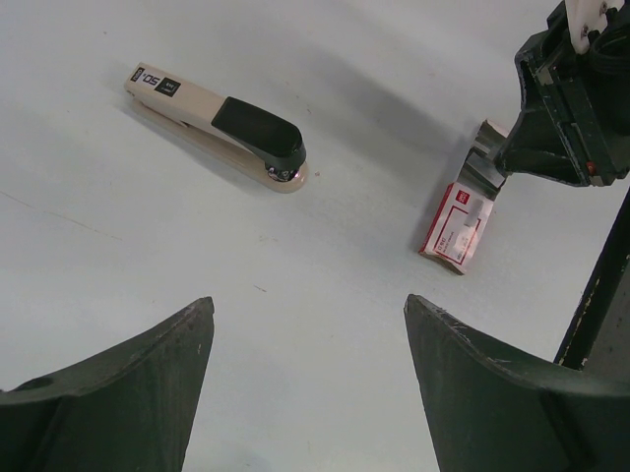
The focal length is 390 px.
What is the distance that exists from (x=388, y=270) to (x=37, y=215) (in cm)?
27.5

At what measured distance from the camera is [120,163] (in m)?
0.305

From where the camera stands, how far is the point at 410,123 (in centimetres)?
33.4

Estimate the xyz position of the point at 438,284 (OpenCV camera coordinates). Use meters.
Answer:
(0.097, 0.037, 0.311)

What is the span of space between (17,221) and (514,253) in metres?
0.397

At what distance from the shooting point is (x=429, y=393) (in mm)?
120

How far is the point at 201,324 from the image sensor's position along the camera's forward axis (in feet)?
0.425

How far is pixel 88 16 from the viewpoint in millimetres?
324

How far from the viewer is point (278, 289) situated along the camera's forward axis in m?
0.298

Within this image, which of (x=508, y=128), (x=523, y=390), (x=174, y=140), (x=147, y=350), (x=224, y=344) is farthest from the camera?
(x=508, y=128)

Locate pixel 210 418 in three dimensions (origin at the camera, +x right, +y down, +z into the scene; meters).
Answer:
(-0.078, 0.129, 0.276)

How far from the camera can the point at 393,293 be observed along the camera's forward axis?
30.6 centimetres

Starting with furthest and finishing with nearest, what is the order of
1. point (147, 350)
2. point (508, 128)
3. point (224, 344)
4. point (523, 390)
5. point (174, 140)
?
point (508, 128)
point (174, 140)
point (224, 344)
point (147, 350)
point (523, 390)

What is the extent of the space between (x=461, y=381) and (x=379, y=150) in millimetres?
255

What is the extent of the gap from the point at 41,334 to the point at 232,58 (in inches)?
10.41

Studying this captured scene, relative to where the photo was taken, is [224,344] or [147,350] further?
[224,344]

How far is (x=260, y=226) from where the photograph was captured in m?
0.305

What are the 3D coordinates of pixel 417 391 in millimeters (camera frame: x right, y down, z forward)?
(77, 118, 295)

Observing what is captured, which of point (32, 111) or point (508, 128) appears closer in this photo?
point (32, 111)

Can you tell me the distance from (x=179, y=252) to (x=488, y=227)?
253 millimetres

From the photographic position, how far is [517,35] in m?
0.361

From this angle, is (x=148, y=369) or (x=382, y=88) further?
(x=382, y=88)

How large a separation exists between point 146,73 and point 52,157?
0.327 feet
